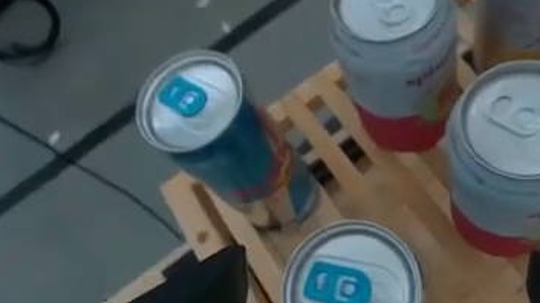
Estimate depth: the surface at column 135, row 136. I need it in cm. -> It's 178.2 cm away.
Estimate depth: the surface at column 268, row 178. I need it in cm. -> It's 26.9 cm away.
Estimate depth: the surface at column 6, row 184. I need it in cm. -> It's 189.5 cm away.
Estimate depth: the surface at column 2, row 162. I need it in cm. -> It's 194.5 cm away.
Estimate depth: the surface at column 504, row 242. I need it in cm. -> It's 24.5 cm away.
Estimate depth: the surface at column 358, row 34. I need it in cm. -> It's 23.5 cm away.
